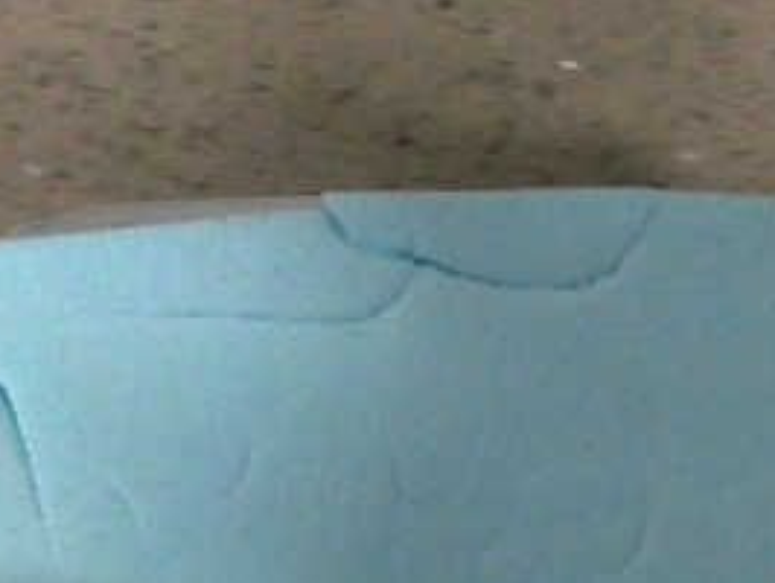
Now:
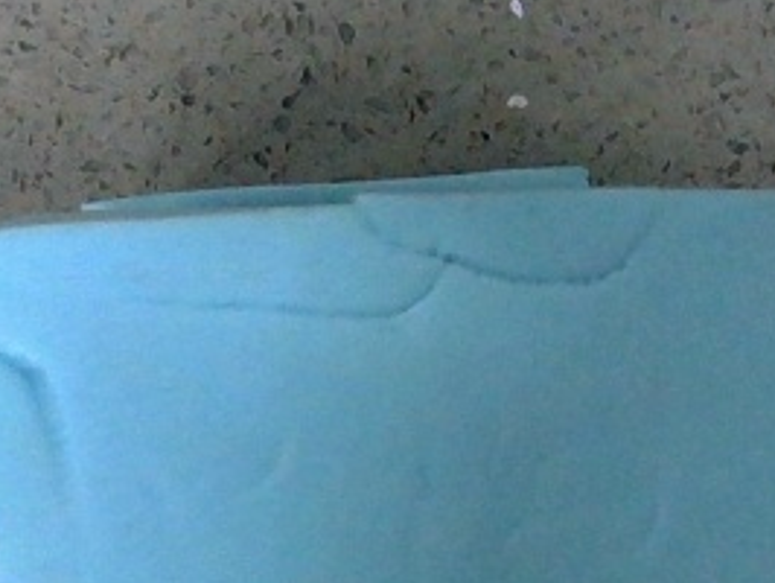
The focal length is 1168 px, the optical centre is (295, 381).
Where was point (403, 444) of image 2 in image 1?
moved
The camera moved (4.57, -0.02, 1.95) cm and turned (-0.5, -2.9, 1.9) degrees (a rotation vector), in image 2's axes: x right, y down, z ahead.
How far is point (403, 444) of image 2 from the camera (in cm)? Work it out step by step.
Same point in image 1: it moved, so can't triangulate
Depth ≈ 7.0 cm
